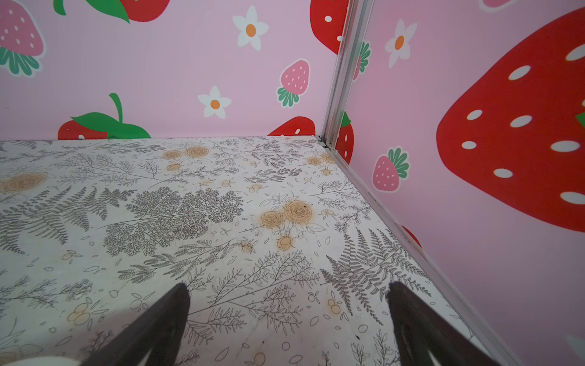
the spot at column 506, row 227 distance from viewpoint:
0.219 metres
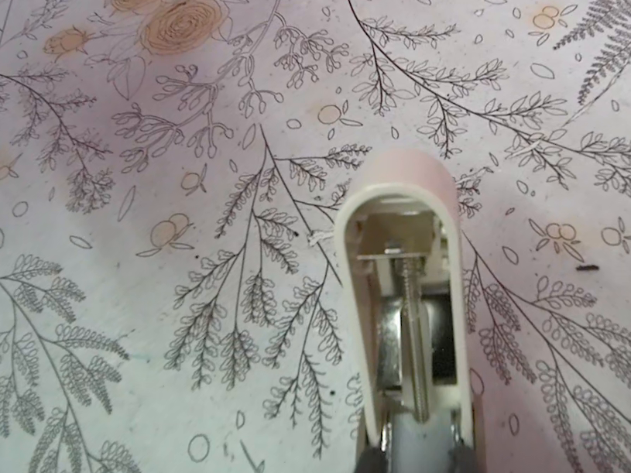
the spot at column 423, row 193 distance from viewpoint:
0.084 metres
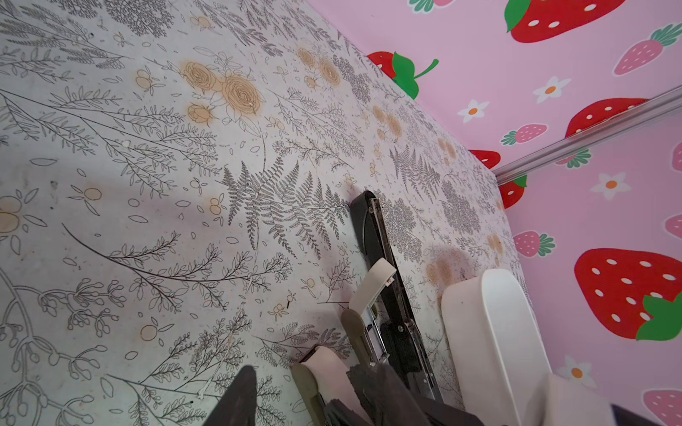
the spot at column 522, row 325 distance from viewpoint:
0.455 metres
